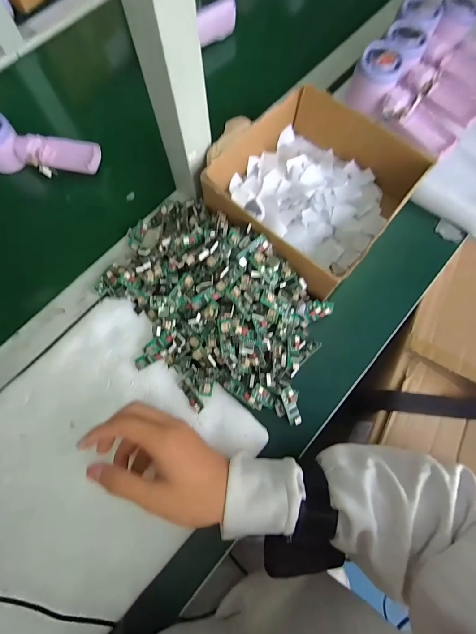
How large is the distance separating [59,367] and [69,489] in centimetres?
12.9

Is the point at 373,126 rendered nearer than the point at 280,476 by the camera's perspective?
No

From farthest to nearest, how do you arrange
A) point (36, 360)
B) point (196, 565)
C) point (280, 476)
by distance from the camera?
point (36, 360), point (196, 565), point (280, 476)

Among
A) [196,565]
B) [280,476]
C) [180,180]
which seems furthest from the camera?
[180,180]

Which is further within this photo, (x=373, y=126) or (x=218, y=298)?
(x=373, y=126)

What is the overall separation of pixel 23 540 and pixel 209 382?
23.4 centimetres

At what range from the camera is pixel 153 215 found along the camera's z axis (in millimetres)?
413

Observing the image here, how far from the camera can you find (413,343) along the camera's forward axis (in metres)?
0.368

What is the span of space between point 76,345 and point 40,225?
1.438 ft

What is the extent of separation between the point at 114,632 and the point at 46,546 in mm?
99

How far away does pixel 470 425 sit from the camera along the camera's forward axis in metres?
0.361

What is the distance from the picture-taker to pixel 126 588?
30.4 cm

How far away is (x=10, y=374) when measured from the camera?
353 millimetres

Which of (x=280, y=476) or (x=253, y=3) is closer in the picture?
(x=280, y=476)

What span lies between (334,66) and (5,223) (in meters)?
0.652

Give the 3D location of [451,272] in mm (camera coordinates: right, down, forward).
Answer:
(280, -59, 402)

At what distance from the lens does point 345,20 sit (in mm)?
680

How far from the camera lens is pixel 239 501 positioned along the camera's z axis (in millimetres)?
261

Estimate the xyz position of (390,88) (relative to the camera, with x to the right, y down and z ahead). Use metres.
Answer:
(0.194, -0.291, 0.390)

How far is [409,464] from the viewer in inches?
11.28

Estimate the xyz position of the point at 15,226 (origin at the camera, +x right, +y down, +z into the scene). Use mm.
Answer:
(-442, -179, 609)

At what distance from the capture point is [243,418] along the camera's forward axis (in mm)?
335

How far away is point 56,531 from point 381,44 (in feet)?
2.167
